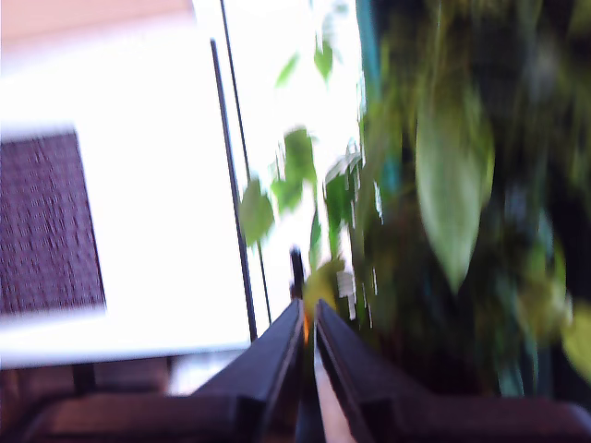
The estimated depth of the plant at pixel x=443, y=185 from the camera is 0.203 m.
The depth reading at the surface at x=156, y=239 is 0.441 m.
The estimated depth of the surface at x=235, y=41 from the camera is 0.466 m.
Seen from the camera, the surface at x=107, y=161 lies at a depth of 0.434 m.
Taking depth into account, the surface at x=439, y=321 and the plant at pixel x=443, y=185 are 0.277 m apart.
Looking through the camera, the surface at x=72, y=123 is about 0.432 m away.
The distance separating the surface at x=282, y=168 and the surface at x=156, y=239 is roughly 0.160 m.
